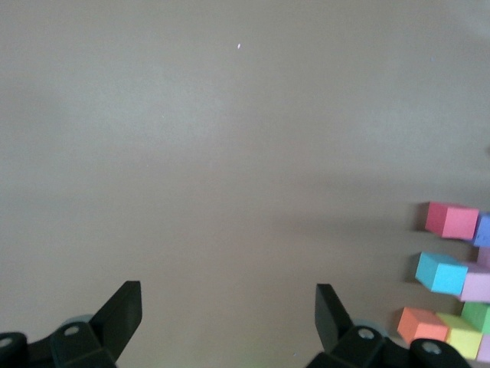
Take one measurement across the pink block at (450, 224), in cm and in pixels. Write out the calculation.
Physical span ≈ 6.5 cm
Edges: (448, 237), (454, 204)
Span in pixels = √((454 − 448)² + (237 − 204)²) = 34 px
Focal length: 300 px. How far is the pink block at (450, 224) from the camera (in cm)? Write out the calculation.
Distance = focal length × physical span / span in pixels = 300 × 6.5 / 34 = 57.4 cm
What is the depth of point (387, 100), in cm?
59.2
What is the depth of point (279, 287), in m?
0.660
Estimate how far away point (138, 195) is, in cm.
63.7
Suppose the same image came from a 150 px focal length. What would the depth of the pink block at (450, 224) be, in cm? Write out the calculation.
Distance = focal length × physical span / span in pixels = 150 × 6.5 / 34 = 28.7 cm
